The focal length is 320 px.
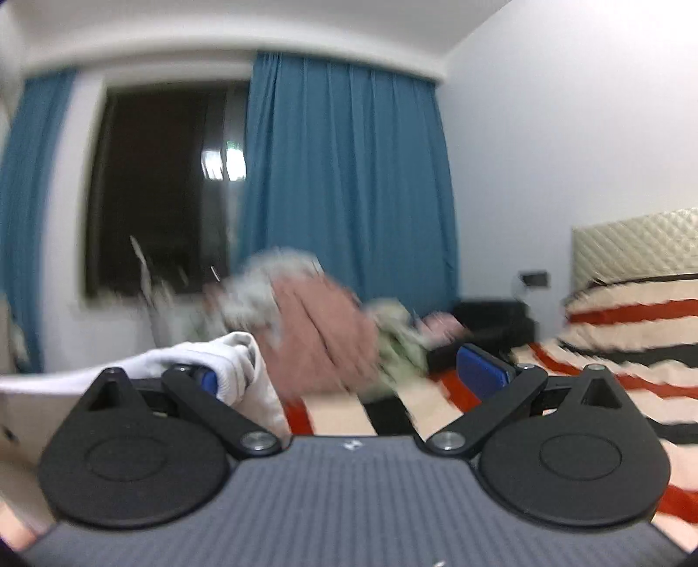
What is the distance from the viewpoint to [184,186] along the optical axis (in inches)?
68.05

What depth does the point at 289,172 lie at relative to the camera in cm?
177.0

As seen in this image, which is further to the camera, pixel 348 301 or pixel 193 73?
pixel 193 73

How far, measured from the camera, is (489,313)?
5.715 ft

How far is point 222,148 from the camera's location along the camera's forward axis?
71.38 inches

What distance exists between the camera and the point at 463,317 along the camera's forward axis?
1.92 m

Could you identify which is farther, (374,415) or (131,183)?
(131,183)

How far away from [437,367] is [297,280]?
0.68m

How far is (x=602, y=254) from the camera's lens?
1.07 m

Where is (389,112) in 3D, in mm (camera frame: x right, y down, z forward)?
(243, -1094, 2051)

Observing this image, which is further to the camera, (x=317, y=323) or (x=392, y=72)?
(x=392, y=72)

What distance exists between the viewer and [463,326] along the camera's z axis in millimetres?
1879

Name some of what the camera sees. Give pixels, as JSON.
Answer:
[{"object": "quilted headboard", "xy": [637, 239]}]

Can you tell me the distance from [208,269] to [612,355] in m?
1.96

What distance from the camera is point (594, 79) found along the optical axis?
100.6 centimetres

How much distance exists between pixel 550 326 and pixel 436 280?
854 mm

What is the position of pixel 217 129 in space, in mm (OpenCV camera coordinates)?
(-879, -903, 1799)

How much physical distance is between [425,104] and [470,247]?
1119mm
